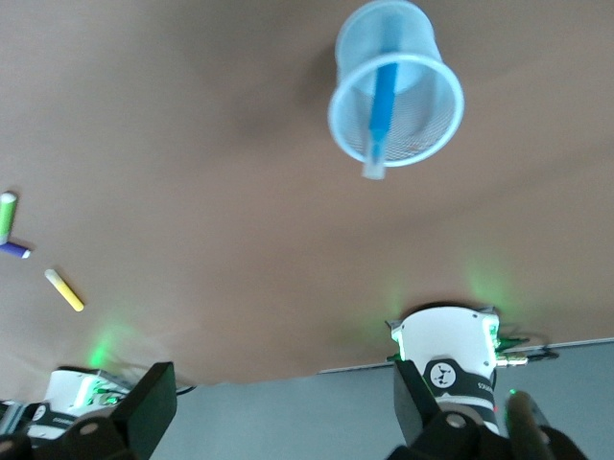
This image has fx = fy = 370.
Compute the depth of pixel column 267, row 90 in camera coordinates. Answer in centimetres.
Approximately 35.3 cm
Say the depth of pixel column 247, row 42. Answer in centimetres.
Approximately 32.1 cm
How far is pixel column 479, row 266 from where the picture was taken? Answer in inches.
Approximately 21.3 in
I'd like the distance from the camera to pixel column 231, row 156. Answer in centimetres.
Approximately 41.9 cm
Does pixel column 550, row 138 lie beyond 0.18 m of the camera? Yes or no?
Yes
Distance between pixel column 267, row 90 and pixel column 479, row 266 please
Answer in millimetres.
Approximately 391 mm
